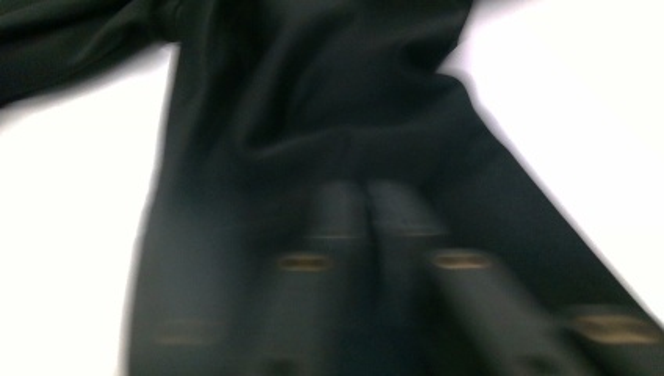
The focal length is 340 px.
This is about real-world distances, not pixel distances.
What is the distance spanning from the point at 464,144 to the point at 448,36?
60mm

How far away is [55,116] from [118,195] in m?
0.060

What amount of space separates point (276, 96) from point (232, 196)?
5.4 centimetres

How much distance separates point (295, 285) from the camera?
6.4cm

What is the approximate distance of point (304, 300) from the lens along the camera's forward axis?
61 millimetres

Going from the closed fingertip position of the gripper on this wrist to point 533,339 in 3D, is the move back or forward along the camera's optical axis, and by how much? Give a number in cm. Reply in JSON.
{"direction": "back", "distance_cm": 6.3}

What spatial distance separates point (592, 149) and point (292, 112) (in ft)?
0.409

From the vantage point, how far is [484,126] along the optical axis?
0.140 meters

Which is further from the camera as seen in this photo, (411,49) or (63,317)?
(411,49)

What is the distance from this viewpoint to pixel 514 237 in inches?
4.11

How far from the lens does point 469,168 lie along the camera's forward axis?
0.424 feet

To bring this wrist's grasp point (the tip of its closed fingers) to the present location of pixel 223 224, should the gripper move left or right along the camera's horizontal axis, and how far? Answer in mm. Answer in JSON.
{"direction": "left", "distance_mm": 51}

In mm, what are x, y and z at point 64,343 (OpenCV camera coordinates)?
(-84, 50, 107)

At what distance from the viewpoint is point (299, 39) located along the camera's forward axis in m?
0.167

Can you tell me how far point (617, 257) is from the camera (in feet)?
0.310

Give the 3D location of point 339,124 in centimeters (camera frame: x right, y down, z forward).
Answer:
(0.4, -3.0, 16.2)

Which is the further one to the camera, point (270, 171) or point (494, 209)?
point (270, 171)

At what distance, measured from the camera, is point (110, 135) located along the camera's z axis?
0.145 meters

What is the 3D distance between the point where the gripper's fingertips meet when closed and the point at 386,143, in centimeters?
4.4

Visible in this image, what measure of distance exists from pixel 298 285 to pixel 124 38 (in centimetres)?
17.3

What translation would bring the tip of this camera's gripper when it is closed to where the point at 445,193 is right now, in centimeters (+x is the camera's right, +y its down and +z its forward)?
(3.2, -0.4, 0.9)

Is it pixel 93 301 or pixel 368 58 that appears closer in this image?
pixel 93 301

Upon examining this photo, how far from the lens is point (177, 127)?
15.5cm

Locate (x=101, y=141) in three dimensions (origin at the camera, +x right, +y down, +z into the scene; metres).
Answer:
(-0.098, -0.019, 0.144)

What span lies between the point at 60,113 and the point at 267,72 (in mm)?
94
